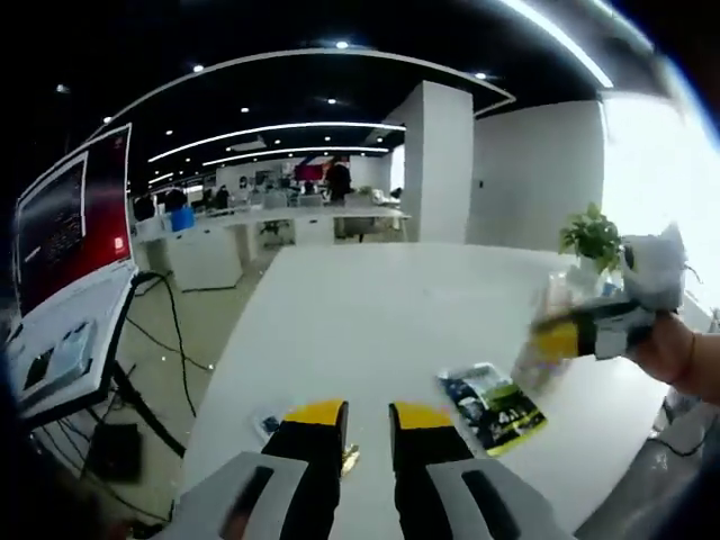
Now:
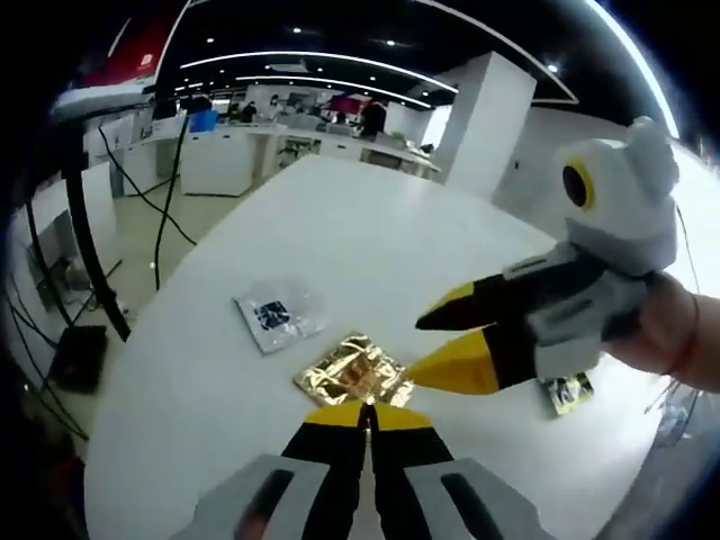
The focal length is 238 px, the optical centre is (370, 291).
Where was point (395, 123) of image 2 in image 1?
[360, 176]
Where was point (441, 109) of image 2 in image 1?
[398, 150]
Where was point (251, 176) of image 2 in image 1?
[240, 264]
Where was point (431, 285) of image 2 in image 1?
[378, 375]
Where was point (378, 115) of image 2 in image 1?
[342, 176]
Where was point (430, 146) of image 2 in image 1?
[398, 190]
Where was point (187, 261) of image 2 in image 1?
[209, 393]
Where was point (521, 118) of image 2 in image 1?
[470, 136]
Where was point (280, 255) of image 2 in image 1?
[269, 379]
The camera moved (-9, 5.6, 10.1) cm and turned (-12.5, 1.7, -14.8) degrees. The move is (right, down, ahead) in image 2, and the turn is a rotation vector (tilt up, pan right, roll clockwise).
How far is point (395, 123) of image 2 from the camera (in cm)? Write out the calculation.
Same point in image 1: (360, 176)
Lens distortion: too large to triangulate
Depth ~ 410.1 cm
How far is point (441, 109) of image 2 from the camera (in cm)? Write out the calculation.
Same point in image 1: (398, 150)
Lens distortion: too large to triangulate
Depth ~ 374.1 cm
